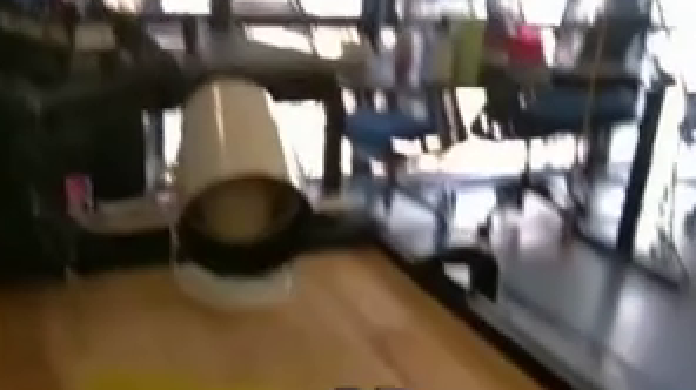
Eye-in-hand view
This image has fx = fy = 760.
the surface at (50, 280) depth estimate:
67.2 cm.
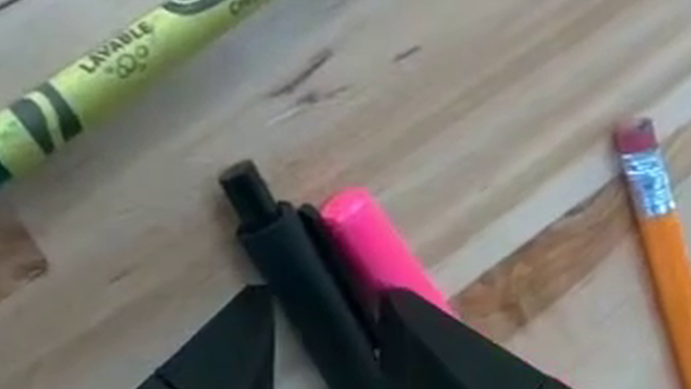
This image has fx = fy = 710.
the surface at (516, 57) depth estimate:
13.8 cm.
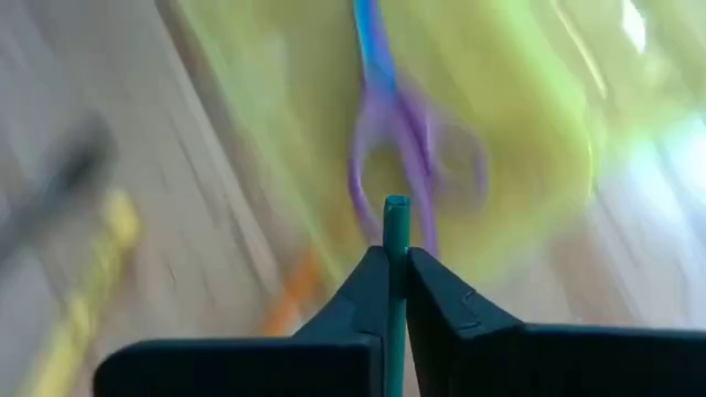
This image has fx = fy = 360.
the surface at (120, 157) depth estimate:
18.0 cm.
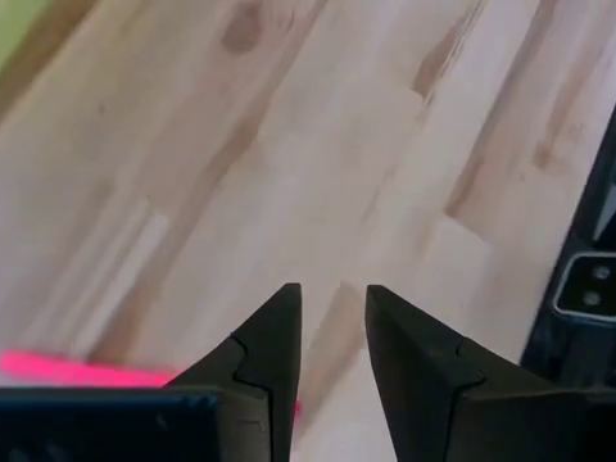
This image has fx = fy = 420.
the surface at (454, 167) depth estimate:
26.5 cm.
